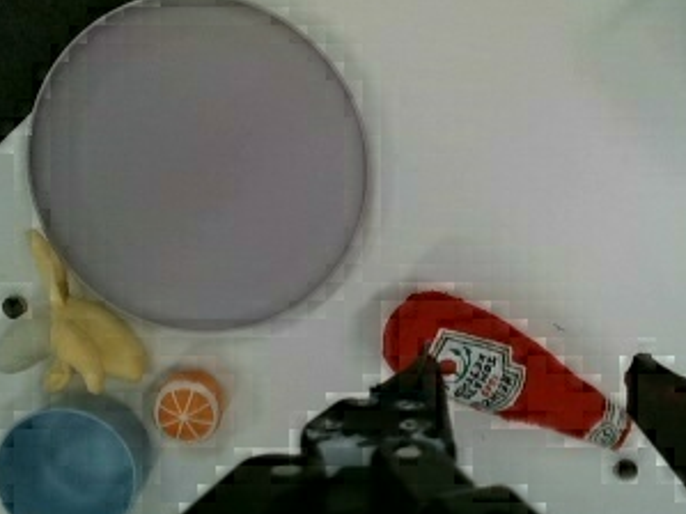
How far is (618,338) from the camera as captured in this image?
20.16 inches

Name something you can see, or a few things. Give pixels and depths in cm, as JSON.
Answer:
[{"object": "Ketchup", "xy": [501, 372], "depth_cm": 50.1}]

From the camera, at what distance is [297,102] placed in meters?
0.524

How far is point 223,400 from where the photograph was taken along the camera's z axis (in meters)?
0.545

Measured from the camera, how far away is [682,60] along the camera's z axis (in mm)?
511

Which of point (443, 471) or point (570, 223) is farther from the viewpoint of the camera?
point (570, 223)

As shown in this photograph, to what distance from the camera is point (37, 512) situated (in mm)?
528

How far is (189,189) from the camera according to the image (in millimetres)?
527

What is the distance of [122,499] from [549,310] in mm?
341

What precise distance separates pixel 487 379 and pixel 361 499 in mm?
410

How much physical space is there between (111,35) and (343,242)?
0.221 m

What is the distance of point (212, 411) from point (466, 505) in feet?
1.490

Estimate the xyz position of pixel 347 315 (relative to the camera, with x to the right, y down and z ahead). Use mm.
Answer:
(4, 44, 537)

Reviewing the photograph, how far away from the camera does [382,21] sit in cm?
52.2

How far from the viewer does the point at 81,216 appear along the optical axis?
531 mm

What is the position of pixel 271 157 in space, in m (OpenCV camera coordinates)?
(-0.052, -0.073, 0.524)
